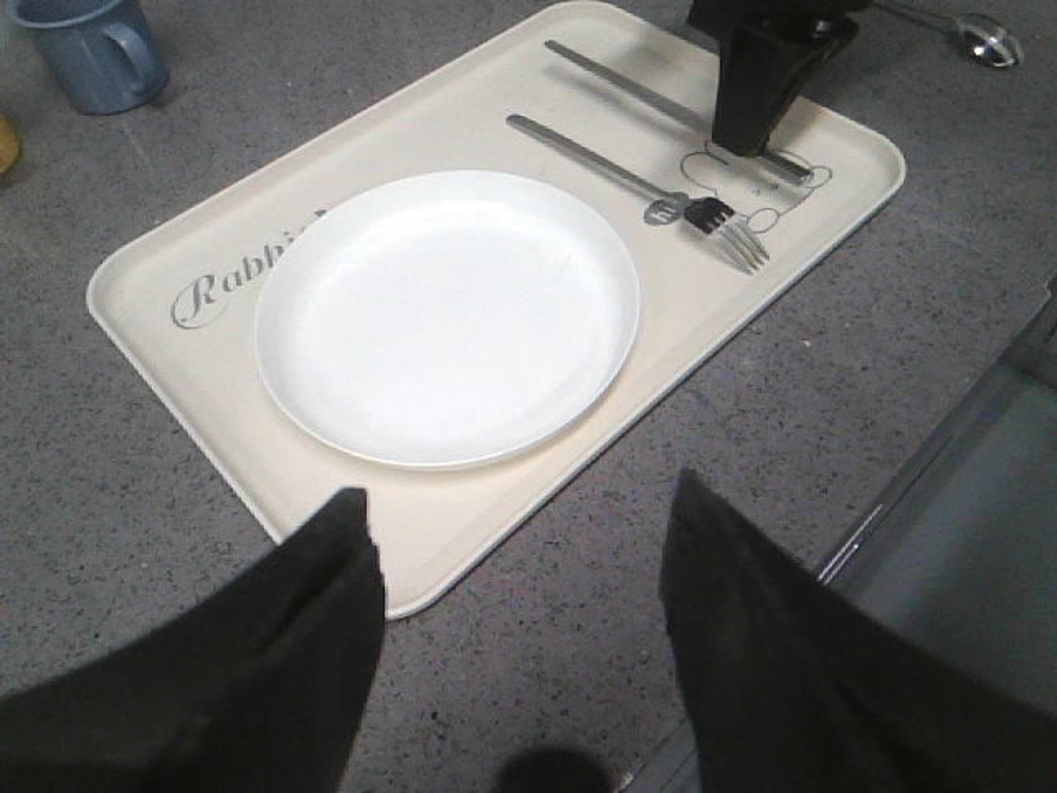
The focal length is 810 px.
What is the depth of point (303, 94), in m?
0.532
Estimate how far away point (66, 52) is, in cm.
49.0
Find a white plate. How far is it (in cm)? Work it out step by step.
Position in the image: (450, 314)
Edges: (256, 320), (636, 320)
Apparent size = 636 - 256 = 380 px
True size: about 18.1 cm
Depth = focal length * true size / apparent size = 810 * 18.1 / 380 = 38.6 cm
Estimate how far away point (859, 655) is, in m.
0.076
